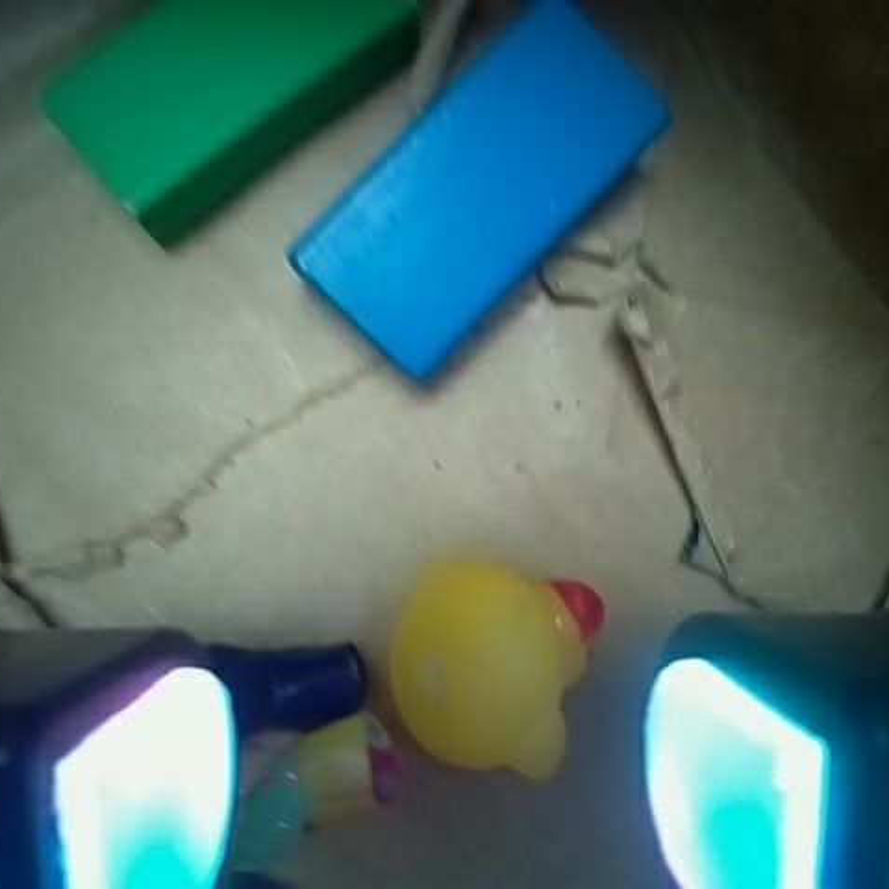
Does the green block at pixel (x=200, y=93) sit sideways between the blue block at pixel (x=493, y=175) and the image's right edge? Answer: no
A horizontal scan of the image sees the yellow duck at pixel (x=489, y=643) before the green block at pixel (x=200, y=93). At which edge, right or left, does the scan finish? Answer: left
